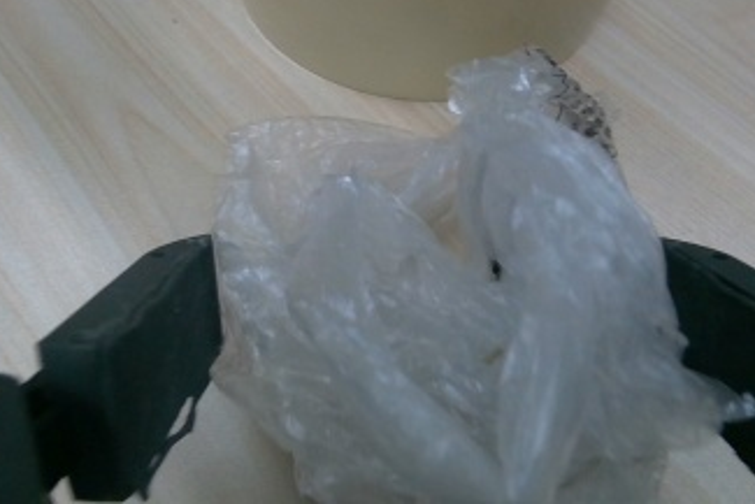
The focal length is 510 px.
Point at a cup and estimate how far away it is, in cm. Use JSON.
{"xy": [377, 12], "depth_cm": 12.9}
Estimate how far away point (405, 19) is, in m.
0.129
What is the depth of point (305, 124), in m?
0.129
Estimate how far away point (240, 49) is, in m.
0.160
